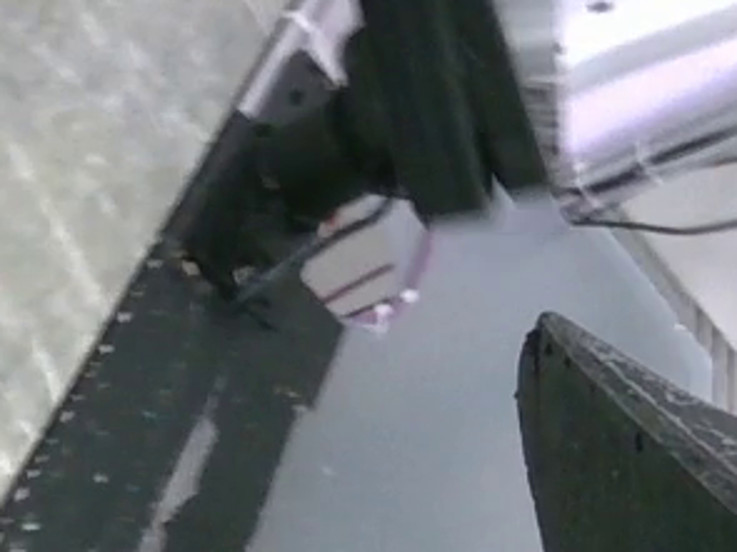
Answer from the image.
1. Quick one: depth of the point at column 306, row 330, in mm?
roughly 601 millimeters
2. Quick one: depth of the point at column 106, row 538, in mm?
roughly 458 millimeters
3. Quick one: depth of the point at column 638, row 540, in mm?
roughly 108 millimeters
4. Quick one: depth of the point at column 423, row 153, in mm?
roughly 161 millimeters
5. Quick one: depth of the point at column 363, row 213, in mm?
roughly 654 millimeters
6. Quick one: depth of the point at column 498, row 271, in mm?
roughly 793 millimeters
